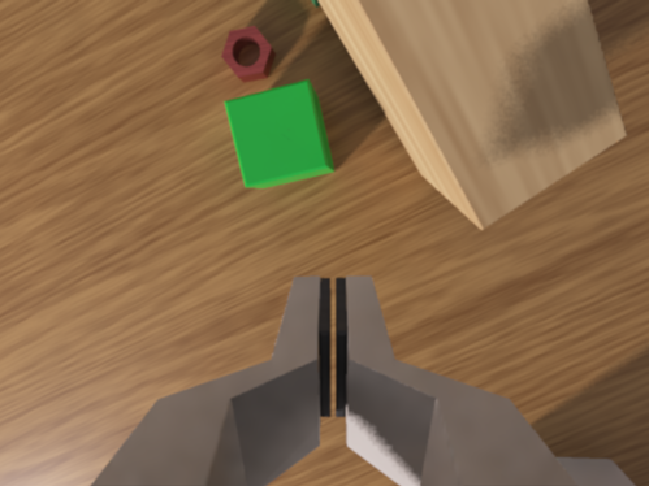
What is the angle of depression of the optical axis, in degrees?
82
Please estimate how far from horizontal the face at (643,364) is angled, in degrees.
0
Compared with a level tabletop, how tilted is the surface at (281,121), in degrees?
0
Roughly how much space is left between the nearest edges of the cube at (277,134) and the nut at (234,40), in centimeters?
1.1
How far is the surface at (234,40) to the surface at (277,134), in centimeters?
4.5
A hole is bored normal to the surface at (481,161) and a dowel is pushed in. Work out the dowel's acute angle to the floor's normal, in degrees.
26
